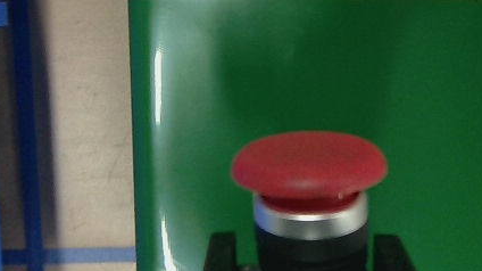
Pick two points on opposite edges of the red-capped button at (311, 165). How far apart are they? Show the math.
Actual size ~ 3.7 cm
Opposite edges: (233, 165), (385, 165)
Size in pixels = 385 - 233 = 152 px
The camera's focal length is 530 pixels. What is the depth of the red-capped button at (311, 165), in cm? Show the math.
Distance = focal length * actual size / size in pixels = 530 * 3.7 / 152 = 12.9 cm
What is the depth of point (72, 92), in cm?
30.9
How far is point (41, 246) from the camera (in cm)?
32.3
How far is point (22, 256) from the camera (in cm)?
32.4
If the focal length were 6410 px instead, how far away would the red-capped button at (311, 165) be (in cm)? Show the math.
Distance = focal length * actual size / size in pixels = 6410 * 3.7 / 152 = 156.0 cm
